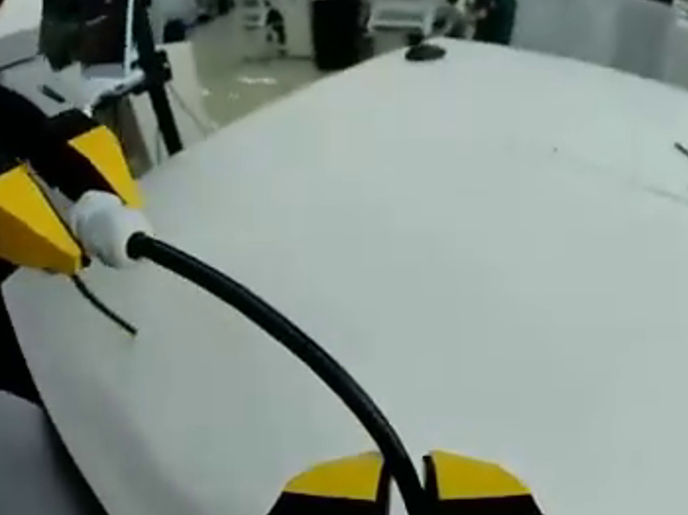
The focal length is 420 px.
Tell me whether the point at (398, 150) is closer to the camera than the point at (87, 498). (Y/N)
N.

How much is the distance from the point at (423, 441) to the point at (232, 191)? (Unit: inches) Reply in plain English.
Somewhere around 14.9 in.

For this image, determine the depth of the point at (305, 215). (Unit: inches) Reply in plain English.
Depth: 17.3 in.

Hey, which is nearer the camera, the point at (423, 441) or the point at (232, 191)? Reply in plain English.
The point at (423, 441), I think.

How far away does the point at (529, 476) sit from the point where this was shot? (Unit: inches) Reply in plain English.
Looks like 7.9 in.

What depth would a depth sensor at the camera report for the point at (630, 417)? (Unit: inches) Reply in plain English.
Looks like 8.3 in.

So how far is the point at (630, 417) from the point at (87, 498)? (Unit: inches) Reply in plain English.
My estimate is 15.2 in.

